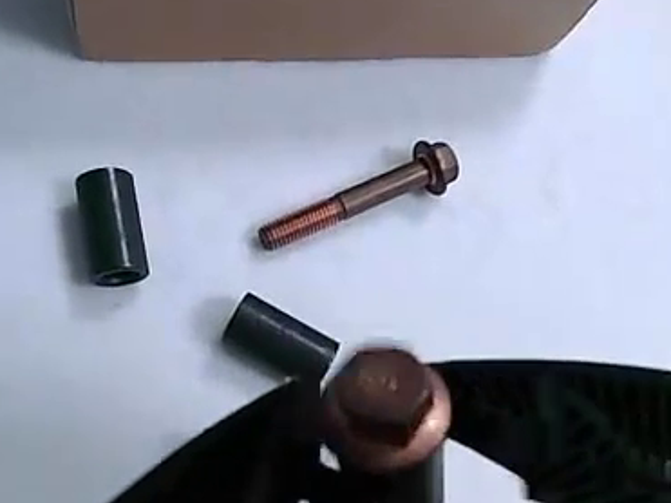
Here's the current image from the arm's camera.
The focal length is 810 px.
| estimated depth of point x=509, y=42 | 32.0 centimeters |
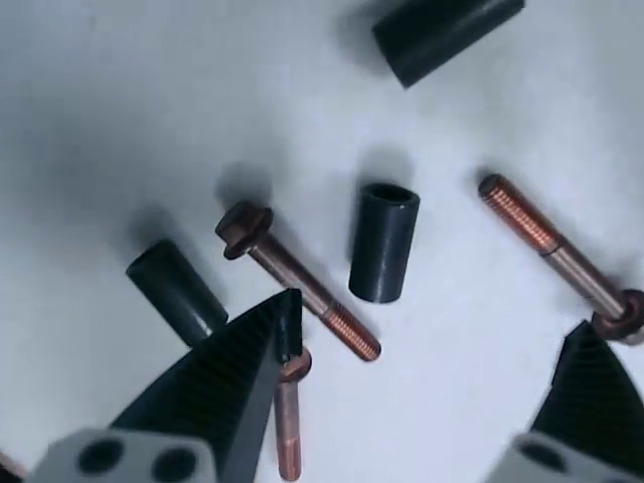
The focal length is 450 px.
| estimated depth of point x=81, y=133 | 13.3 centimeters |
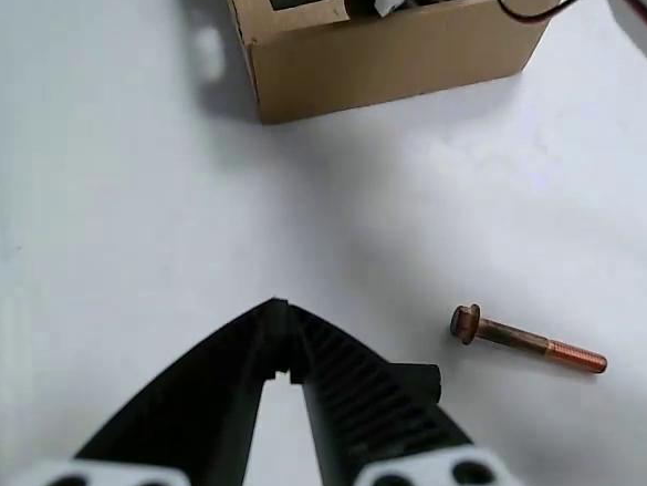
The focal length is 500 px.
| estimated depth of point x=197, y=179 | 30.5 centimeters |
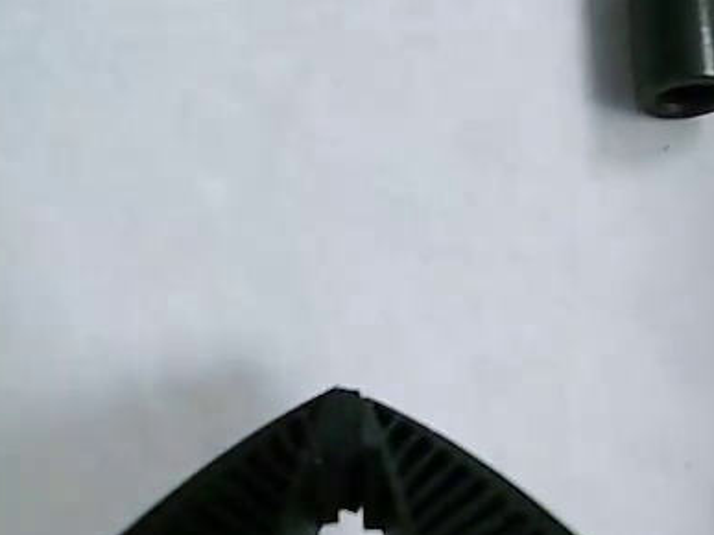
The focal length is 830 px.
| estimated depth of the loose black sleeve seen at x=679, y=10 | 15.2 centimeters |
